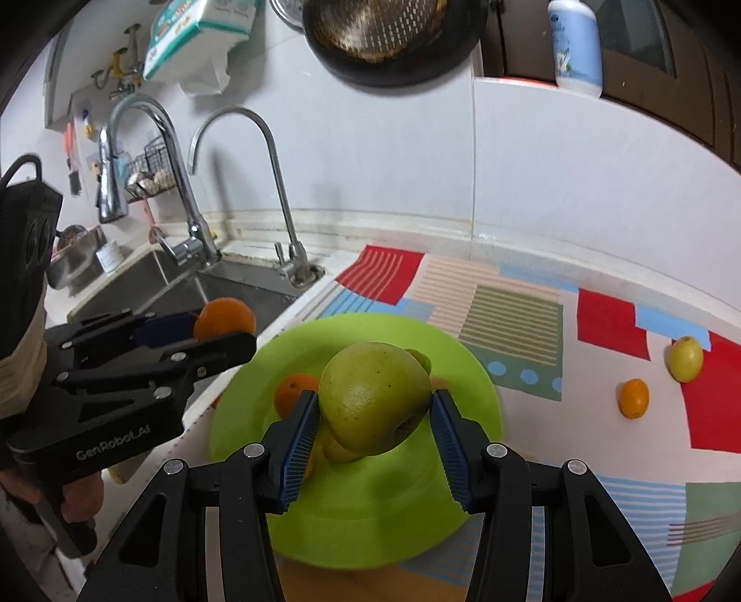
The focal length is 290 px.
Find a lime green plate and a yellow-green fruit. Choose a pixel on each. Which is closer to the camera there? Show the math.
Lime green plate: pixel (376, 511), depth ≈ 14.8 cm
Yellow-green fruit: pixel (374, 387), depth ≈ 10.0 cm
Compare the depths: 10.0 < 14.8
Answer: yellow-green fruit
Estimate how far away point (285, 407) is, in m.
0.189
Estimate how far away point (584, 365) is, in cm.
21.8
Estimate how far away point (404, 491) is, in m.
0.158
